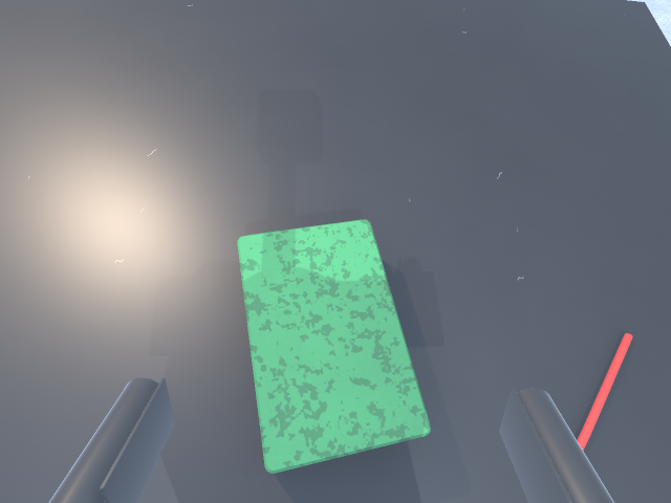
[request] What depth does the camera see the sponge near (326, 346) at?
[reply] around 17.5 centimetres
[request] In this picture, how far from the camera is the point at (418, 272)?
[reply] around 22.9 centimetres
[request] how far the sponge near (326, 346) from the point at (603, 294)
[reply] around 17.2 centimetres
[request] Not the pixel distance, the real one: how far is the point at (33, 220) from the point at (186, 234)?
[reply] around 8.3 centimetres
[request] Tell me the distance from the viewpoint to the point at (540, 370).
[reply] around 21.0 centimetres
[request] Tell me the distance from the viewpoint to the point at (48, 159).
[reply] around 23.9 centimetres
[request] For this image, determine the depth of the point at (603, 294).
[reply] around 23.4 centimetres
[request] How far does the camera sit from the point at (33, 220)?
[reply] around 22.0 centimetres
